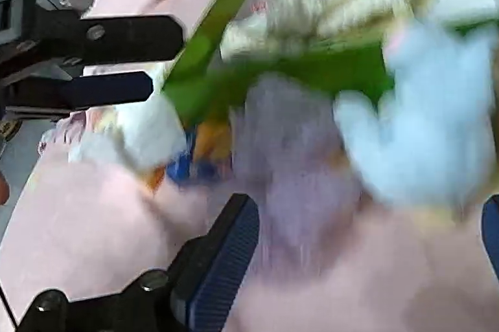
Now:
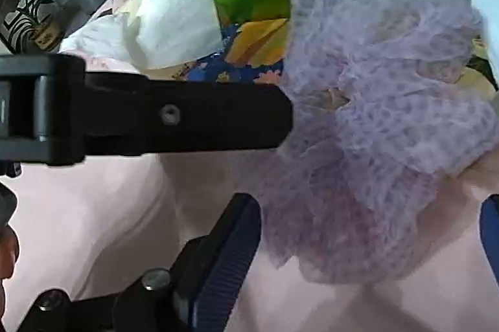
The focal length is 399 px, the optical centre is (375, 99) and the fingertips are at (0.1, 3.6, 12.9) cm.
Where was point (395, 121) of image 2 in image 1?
[304, 188]
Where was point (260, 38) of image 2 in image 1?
[214, 139]
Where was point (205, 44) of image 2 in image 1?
[174, 146]
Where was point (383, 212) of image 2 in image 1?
[300, 246]
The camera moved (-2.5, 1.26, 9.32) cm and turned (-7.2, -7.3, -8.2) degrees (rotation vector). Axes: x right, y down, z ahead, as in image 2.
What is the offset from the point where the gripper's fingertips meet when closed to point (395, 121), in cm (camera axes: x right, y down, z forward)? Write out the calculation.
Match in image 1: (304, 188)
Lens distortion: too large to triangulate
Depth by eye ≈ 11.5 cm
Right of the camera = (x - centre x) * depth / focal length = (395 - 375) * 11.5 / 399 = 0.6 cm
Down from the camera = (y - centre y) * depth / focal length = (121 - 99) * 11.5 / 399 = 0.6 cm
From the fingertips = (right, down, depth) - fingertips = (0.6, 0.6, 11.5) - (0.1, 3.6, 12.9) = (0.5, -3.0, -1.4) cm
Between the fingers? no
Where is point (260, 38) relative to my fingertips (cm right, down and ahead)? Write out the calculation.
Match in image 1: (214, 139)
Lens distortion: too large to triangulate
Depth by eye ≈ 20.8 cm
Right of the camera ≈ -6.2 cm
Down from the camera ≈ -3.3 cm
From the fingertips = (right, down, depth) - fingertips = (-6.2, -3.3, 20.8) - (0.1, 3.6, 12.9) = (-6.3, -6.9, 7.9) cm
Between the fingers? no
